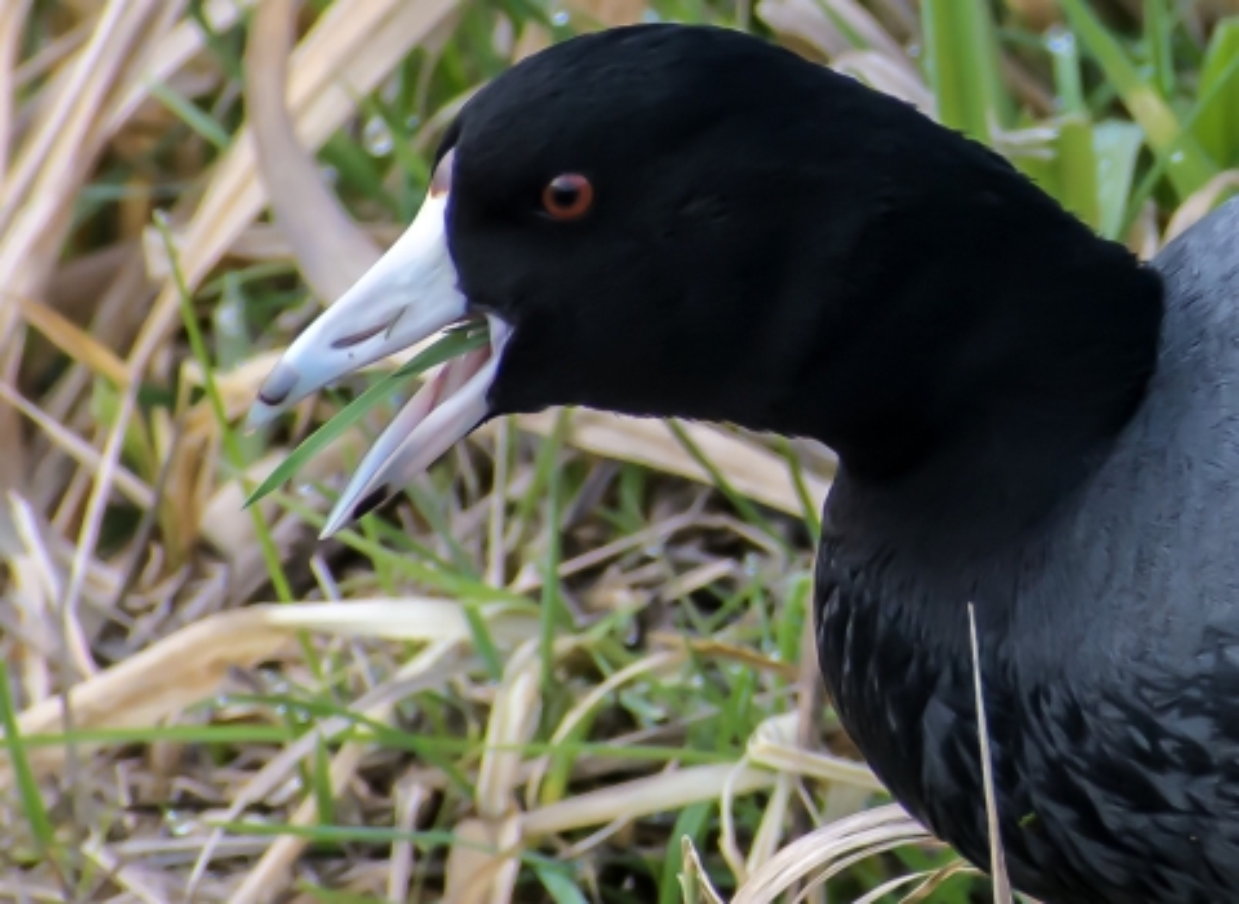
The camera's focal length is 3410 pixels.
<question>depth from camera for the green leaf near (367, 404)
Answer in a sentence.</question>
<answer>The camera is separated from the green leaf near (367, 404) by 42.5 cm.</answer>
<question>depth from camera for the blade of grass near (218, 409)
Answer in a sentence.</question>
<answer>The camera is separated from the blade of grass near (218, 409) by 49.2 cm.</answer>
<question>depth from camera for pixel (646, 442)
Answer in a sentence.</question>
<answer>The camera is separated from pixel (646, 442) by 53.0 cm.</answer>
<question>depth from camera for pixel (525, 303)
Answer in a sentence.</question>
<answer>The camera is separated from pixel (525, 303) by 38.8 cm.</answer>
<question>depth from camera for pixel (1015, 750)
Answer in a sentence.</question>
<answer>The camera is separated from pixel (1015, 750) by 39.7 cm.</answer>
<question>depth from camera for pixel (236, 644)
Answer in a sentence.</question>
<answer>The camera is separated from pixel (236, 644) by 48.8 cm.</answer>
